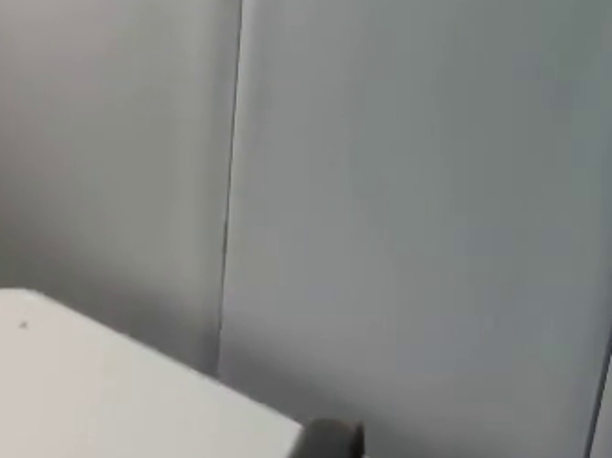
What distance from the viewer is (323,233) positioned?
97.7 cm

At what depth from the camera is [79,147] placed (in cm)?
117.0

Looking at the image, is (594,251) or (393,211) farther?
(393,211)

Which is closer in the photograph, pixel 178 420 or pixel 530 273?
pixel 530 273

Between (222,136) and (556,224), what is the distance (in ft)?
1.144

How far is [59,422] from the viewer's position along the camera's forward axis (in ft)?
3.130

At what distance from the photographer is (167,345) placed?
116.4 cm

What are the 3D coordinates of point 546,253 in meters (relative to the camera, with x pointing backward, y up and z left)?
(-0.824, -0.019, -0.180)

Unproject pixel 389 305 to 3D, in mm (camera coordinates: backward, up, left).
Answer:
(-948, -65, -71)

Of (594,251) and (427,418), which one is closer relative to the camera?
(594,251)

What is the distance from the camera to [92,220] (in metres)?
1.190

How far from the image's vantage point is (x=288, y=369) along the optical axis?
41.60 inches

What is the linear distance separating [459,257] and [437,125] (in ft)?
0.353

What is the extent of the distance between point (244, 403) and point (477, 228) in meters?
0.285

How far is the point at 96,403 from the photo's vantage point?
0.986 m

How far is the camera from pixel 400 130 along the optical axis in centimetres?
88.4

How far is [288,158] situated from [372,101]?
4.54 inches

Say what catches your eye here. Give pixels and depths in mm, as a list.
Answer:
- grey partition wall (453, 96): 839 mm
